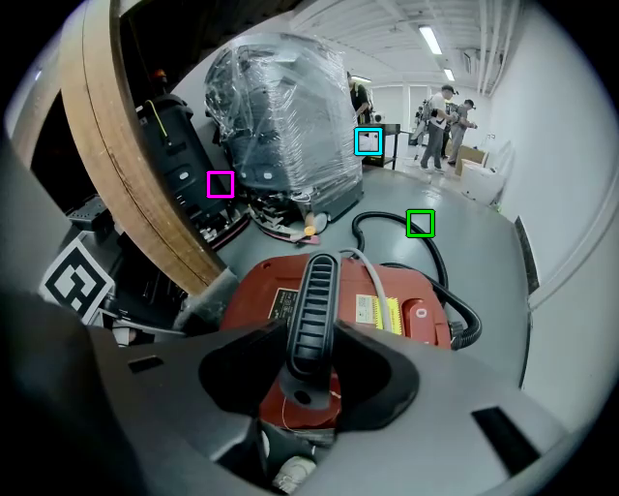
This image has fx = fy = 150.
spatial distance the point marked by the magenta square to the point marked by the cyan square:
123.7 centimeters.
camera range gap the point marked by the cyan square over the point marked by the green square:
24.3 centimeters.
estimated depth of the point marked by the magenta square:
86.1 centimeters.
